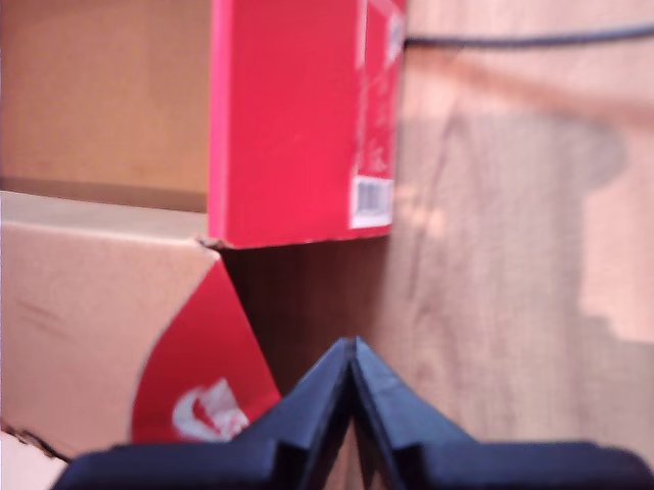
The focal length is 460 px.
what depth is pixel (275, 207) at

12.8 cm

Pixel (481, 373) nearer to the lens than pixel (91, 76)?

Yep

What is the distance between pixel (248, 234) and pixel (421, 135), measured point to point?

11.6 cm

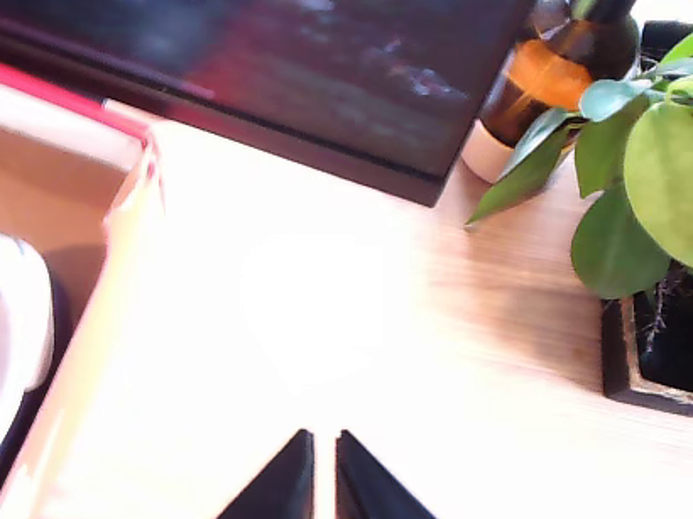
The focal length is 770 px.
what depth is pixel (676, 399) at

37.5 cm

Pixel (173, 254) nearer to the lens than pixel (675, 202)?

Nope

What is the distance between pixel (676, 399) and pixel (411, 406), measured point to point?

12.6 cm

